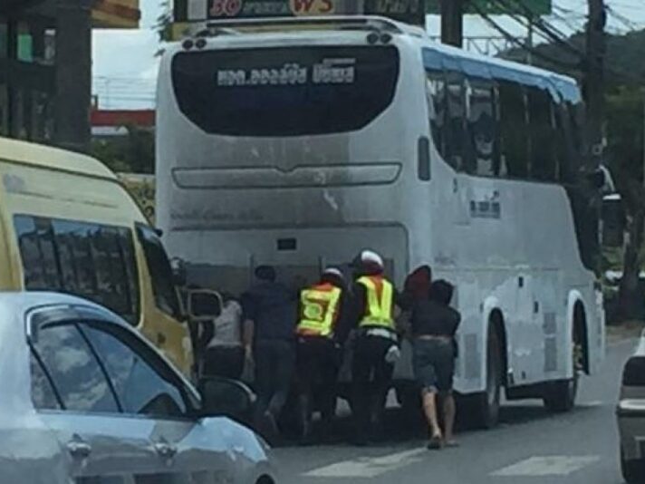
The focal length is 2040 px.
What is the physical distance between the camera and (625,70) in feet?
224

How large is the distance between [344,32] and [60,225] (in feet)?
23.6

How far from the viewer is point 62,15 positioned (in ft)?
61.6

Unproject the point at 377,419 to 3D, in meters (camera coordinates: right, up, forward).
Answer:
(0.52, -1.69, 19.53)

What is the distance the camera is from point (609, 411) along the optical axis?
937 inches

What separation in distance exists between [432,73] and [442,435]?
11.6ft

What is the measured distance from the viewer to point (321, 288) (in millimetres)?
18875

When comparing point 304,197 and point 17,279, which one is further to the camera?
point 304,197

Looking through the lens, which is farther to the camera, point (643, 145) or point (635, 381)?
point (643, 145)

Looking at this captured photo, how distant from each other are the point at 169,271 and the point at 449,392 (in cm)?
472

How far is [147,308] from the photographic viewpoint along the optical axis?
1459 cm

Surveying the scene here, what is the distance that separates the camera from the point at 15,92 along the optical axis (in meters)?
30.4

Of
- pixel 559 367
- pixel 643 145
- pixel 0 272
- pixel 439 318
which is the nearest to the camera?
pixel 0 272

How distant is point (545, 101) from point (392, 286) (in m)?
5.59

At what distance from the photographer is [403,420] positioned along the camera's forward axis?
2251 centimetres

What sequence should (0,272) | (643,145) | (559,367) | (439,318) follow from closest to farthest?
(0,272) < (439,318) < (559,367) < (643,145)

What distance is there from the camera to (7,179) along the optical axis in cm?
1257

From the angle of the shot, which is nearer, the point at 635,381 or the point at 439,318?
the point at 635,381

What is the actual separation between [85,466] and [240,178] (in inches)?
496

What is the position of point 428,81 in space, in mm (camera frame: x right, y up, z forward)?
(1031, 1557, 19791)

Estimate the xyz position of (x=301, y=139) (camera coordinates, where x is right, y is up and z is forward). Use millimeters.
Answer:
(-205, 990, 19674)

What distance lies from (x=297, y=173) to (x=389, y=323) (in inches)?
73.3

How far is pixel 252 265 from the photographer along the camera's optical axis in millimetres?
19833
